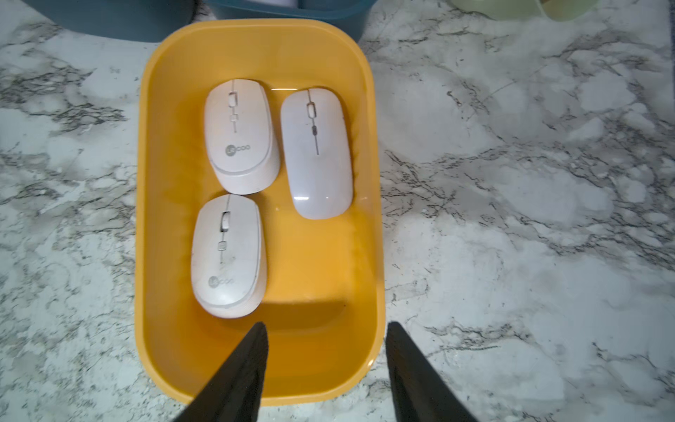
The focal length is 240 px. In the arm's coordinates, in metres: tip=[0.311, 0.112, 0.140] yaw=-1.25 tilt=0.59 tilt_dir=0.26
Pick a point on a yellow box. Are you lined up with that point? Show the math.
Yellow box: pixel (255, 36)
Where the gripper would land: (324, 281)
Error right in the picture ≈ -0.053 m
Error up in the picture ≈ 0.173 m
Picture right, in the arm's axes = (cos(yaw), sin(yaw)) = (cos(-1.25), sin(-1.25)) = (0.315, -0.949)
Picture up, in the arm's axes = (-sin(yaw), cos(yaw)) = (0.949, 0.315)
Move = error right × picture right + error up × picture up = -0.053 × (0.315, -0.949) + 0.173 × (0.949, 0.315) = (0.147, 0.105) m
New position = tip + move = (0.311, 0.112) + (0.147, 0.105) = (0.458, 0.217) m
Distance to move = √(0.147² + 0.105²) = 0.181 m
Lined up (within 0.02 m)? 0.181 ≥ 0.02, so no
